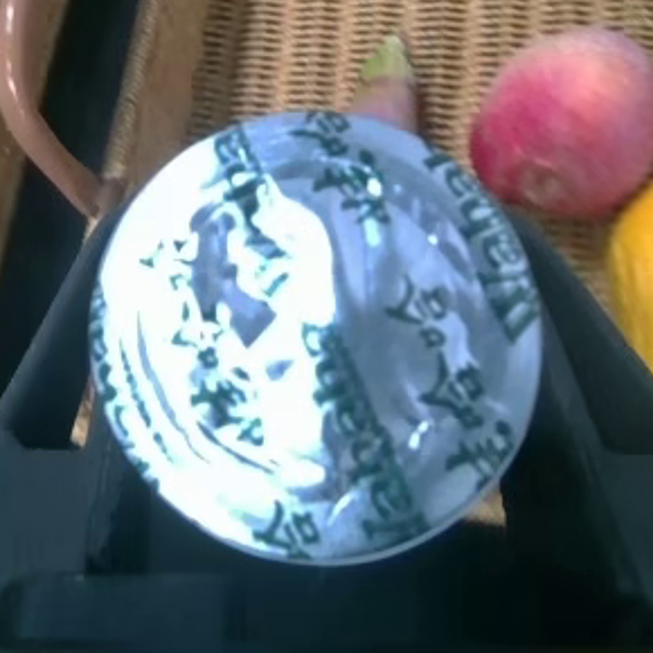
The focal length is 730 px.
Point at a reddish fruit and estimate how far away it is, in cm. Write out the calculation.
Pixel: (566, 136)
Edge pixels: (545, 212), (596, 28)
Apparent span = sqrt((596 - 545)**2 + (212 - 28)**2) = 191 px
Real span ~ 7.1 cm
Depth = focal length * real span / apparent span = 730 * 7.1 / 191 = 27.1 cm
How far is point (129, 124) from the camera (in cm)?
29.0
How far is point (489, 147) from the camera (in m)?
0.284
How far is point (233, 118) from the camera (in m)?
0.357
